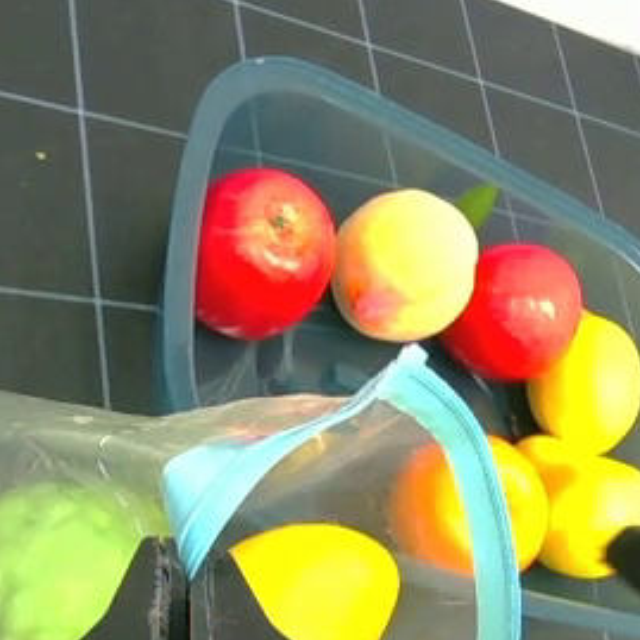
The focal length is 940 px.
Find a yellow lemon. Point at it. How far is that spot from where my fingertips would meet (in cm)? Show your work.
Where the fingertips would meet: at (188, 574), depth ≈ 14.9 cm
Yellow lemon: at (584, 396), depth ≈ 54.7 cm
Ahead = object depth - fingertip depth = 54.7 - 14.9 = 39.8 cm
Right of the fingertips ≈ 22.3 cm
Down from the fingertips ≈ -5.6 cm
Straight-line distance = √(ahead² + right² + down²) = √(39.8² + 22.3² + (-5.6)²) = 46.0 cm
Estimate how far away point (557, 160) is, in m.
0.693
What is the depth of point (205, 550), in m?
0.136
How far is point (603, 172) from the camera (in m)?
0.718
